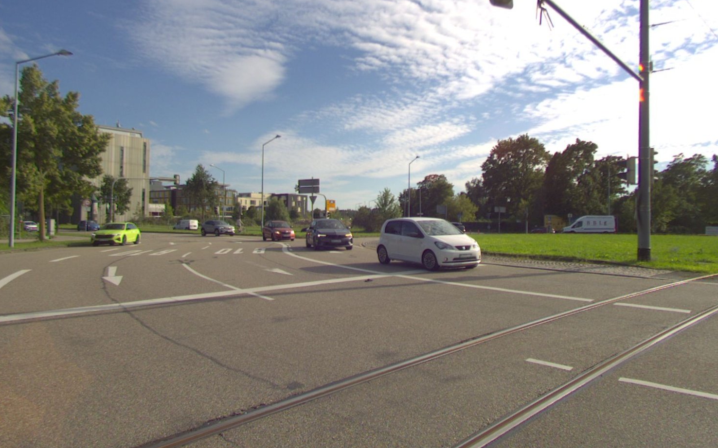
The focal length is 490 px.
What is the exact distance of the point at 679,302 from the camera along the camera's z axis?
8387 mm

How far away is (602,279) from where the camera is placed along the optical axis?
1151 cm

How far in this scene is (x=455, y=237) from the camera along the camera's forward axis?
1429 centimetres

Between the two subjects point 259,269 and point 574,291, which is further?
point 259,269

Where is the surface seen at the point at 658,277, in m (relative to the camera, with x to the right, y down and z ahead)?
(7.15, 1.23, 11.74)

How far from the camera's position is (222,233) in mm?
48169

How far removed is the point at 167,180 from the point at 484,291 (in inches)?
1695

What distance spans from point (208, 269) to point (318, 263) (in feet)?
11.7

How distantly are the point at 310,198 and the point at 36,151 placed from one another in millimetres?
19822

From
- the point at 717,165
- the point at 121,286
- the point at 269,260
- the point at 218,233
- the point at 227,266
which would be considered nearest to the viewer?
the point at 121,286

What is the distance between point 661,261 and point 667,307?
7315mm

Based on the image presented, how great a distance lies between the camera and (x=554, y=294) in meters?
9.50

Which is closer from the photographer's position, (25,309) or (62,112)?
(25,309)

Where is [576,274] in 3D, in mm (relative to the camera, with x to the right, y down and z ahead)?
(5423, 1232, 12268)

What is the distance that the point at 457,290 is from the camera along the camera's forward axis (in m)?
10.0

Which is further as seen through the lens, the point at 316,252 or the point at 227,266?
the point at 316,252

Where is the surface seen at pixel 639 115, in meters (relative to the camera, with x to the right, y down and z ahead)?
(8.34, -3.13, 14.43)

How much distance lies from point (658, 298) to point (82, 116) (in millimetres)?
31667

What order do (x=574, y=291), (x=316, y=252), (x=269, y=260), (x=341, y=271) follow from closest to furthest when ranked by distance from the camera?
1. (x=574, y=291)
2. (x=341, y=271)
3. (x=269, y=260)
4. (x=316, y=252)

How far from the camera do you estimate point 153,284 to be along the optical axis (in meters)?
10.9

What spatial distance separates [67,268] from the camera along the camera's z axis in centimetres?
1472

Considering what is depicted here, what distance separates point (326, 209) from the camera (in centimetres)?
6592

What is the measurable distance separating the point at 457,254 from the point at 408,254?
1361mm
